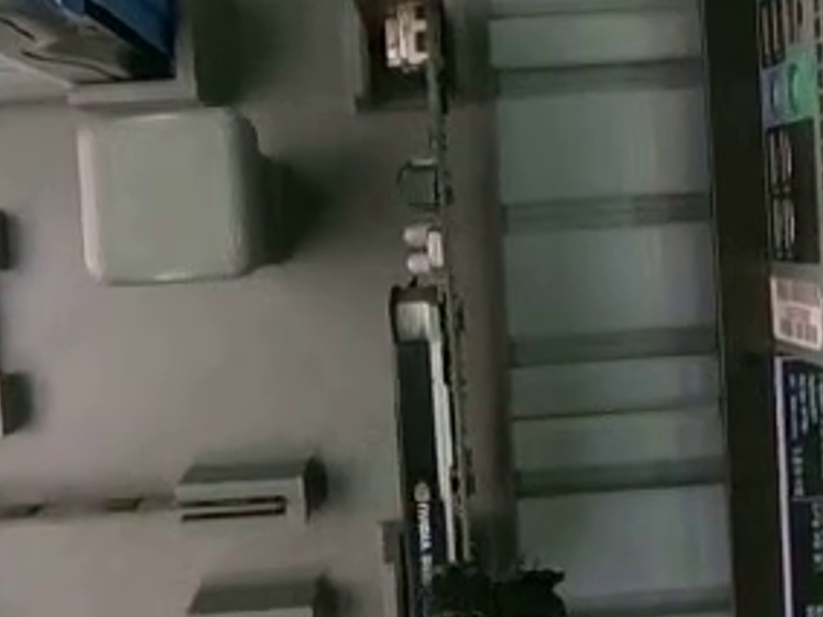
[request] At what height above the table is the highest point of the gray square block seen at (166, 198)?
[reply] 14.4 cm.
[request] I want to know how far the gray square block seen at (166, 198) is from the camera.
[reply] 19.0 cm.
